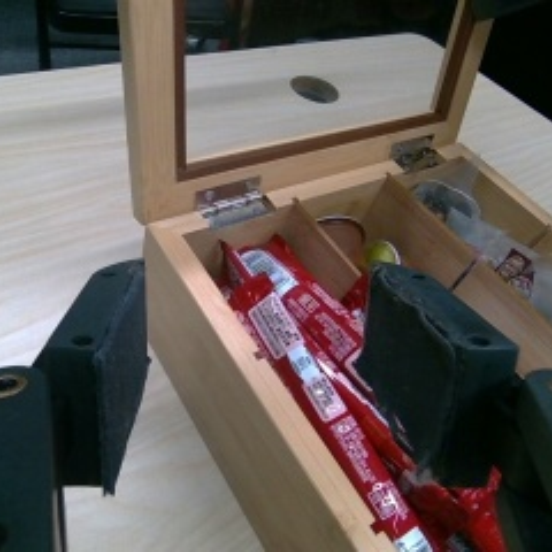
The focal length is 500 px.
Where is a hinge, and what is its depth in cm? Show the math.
Pixel: (231, 201)
Opposite edges: (228, 184), (237, 222)
Apparent size = √((237 − 228)² + (222 − 184)²) = 39 px
Physical size ≈ 1.9 cm
Distance = focal length × physical size / apparent size = 500 × 1.9 / 39 = 24.4 cm
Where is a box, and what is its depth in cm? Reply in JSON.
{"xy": [307, 169], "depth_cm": 26.5}
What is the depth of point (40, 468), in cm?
5.5
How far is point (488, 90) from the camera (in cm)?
56.7
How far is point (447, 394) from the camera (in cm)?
7.4
